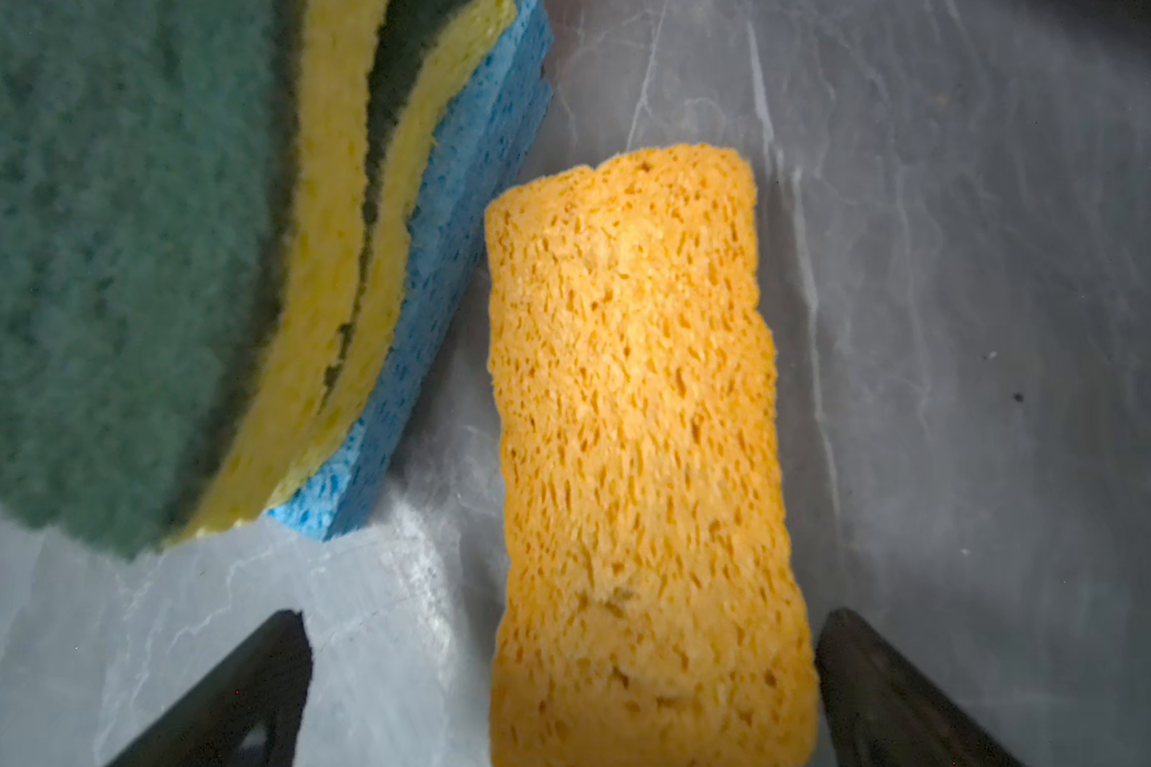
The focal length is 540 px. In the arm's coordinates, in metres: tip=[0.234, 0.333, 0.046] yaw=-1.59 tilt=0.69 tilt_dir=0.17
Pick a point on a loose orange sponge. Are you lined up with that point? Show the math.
Loose orange sponge: pixel (635, 448)
Spot straight below the gripper: (564, 638)
Offset right in the image ≈ 0.013 m
Offset up in the image ≈ 0.030 m
Image right, in the arm's axes = (cos(yaw), sin(yaw)) = (cos(-1.59), sin(-1.59)) = (-0.019, -1.000)
Image up, in the arm's axes = (-sin(yaw), cos(yaw)) = (1.000, -0.019)
Move = offset right × image right + offset up × image up = 0.013 × (-0.019, -1.000) + 0.030 × (1.000, -0.019) = (0.030, -0.014) m
New position = tip + move = (0.234, 0.333) + (0.030, -0.014) = (0.264, 0.319) m
Distance to move = √(0.030² + (-0.014)²) = 0.033 m
Lined up (within 0.02 m)? 0.033 ≥ 0.02, so no
